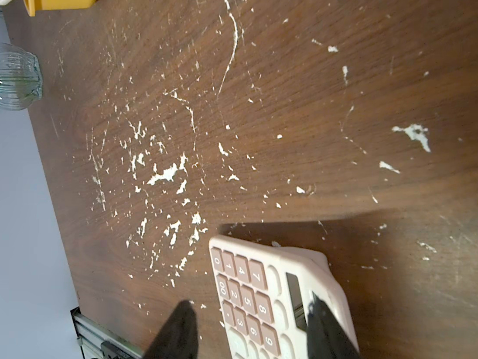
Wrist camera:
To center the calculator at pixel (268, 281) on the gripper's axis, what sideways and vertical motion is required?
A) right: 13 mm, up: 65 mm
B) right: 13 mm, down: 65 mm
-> B
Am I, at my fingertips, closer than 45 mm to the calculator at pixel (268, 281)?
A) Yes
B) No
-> B
